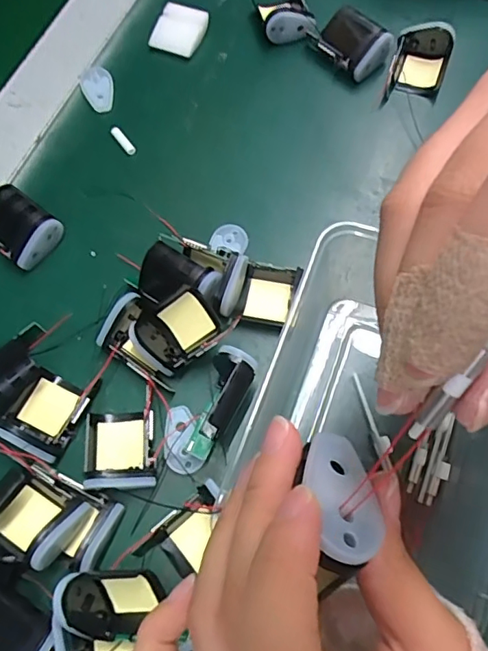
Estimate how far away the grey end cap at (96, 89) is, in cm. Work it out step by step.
Edge pixels: (97, 65), (97, 113)
Actual size ≈ 3.3 cm
Size in the image = 113 − 65 = 48 px
Focal length ≈ 520 px
Distance = focal length × actual size ÷ size in the image = 520 × 3.3 ÷ 48 = 35.8 cm
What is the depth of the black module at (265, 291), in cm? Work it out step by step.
Edge pixels: (276, 267), (260, 324)
Actual size ≈ 3.4 cm
Size in the image = √((276 − 260)² + (324 − 267)²) = 59 px
Distance = focal length × actual size ÷ size in the image = 520 × 3.4 ÷ 59 = 30.0 cm
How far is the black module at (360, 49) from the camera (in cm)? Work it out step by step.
Edge pixels: (331, 18), (382, 66)
Actual size ≈ 4.8 cm
Size in the image = √((382 − 331)² + (66 − 18)²) = 70 px
Distance = focal length × actual size ÷ size in the image = 520 × 4.8 ÷ 70 = 35.7 cm
